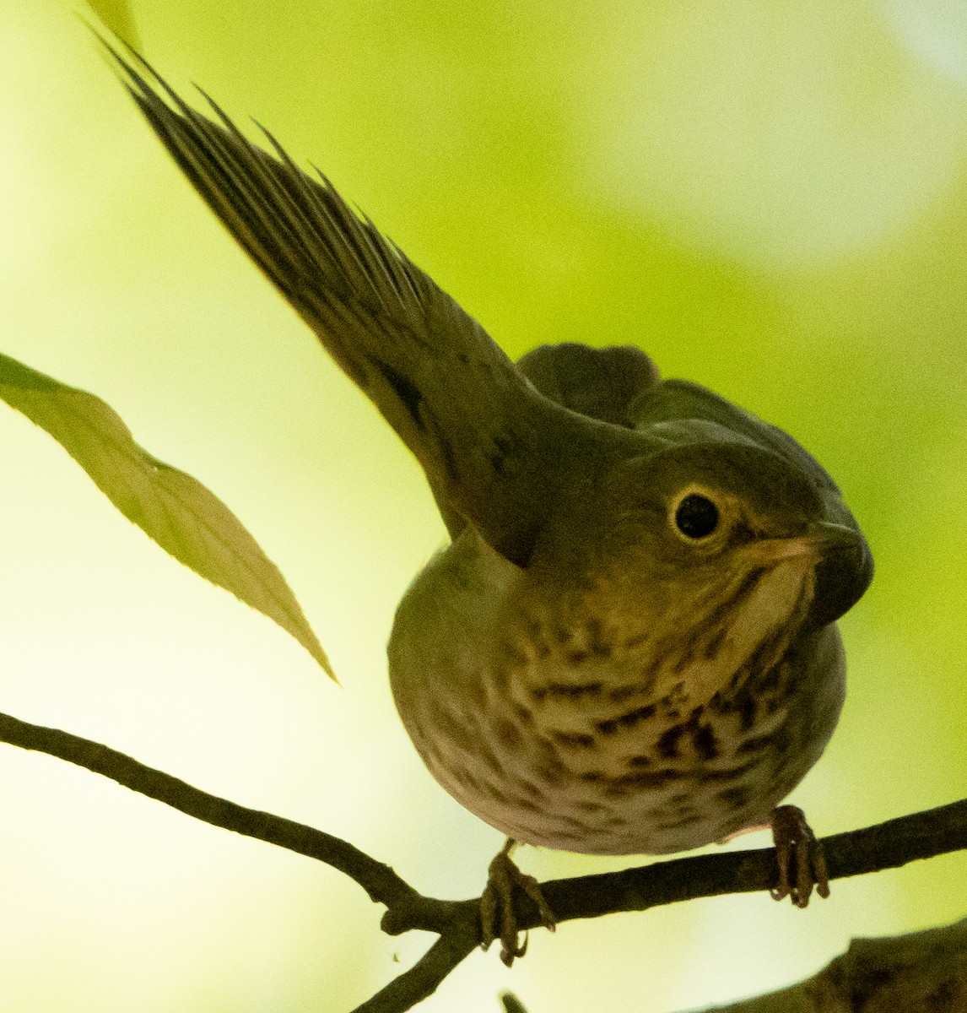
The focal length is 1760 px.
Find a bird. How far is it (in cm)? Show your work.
Location: (570, 550)
Edge pixels: (102, 40), (825, 891)
Span in pixels = sqrt((825 - 102)^2 + (891 - 40)^2) = 1117 px
Physical span ≈ 14.5 cm
Depth = focal length * physical span / span in pixels = 1760 * 14.5 / 1117 = 22.8 cm
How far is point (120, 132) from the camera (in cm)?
31.3
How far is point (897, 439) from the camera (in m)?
0.322
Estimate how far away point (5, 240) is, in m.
0.308
